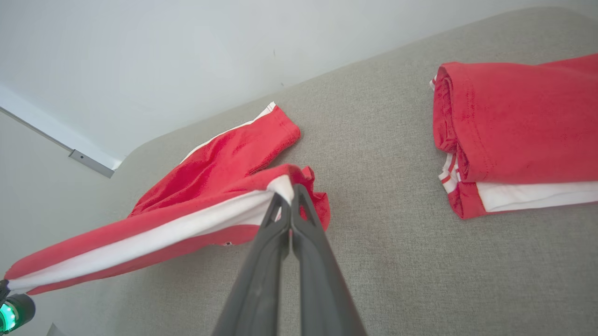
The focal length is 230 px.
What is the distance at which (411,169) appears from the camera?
184mm

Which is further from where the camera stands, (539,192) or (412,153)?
(412,153)

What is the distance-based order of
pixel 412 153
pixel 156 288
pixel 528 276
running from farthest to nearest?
pixel 156 288 → pixel 412 153 → pixel 528 276

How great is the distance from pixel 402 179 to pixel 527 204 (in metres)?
0.078

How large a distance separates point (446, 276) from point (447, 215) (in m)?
0.040

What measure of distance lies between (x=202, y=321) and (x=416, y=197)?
0.224m

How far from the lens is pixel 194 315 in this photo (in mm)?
223

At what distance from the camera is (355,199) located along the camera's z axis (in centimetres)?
19.3

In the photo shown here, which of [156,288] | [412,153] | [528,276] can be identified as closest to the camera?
[528,276]

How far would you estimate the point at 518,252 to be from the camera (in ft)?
0.446

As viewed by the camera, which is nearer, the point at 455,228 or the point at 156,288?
the point at 455,228

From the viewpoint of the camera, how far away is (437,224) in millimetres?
160

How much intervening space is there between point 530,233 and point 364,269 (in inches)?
4.23

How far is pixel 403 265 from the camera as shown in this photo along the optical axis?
160 millimetres

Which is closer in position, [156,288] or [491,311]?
[491,311]

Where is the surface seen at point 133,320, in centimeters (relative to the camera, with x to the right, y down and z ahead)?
(-18.9, 17.5, 25.6)

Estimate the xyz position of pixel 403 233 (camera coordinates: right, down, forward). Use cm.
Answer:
(7.8, 4.7, 16.7)

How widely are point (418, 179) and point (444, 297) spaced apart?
0.082 metres

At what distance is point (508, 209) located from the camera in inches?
5.69

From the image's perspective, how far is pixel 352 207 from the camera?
19.1 centimetres

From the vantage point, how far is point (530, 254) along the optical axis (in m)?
0.133

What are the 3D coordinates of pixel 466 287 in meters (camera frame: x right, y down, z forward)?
(0.108, 0.076, 0.142)

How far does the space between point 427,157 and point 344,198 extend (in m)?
0.075
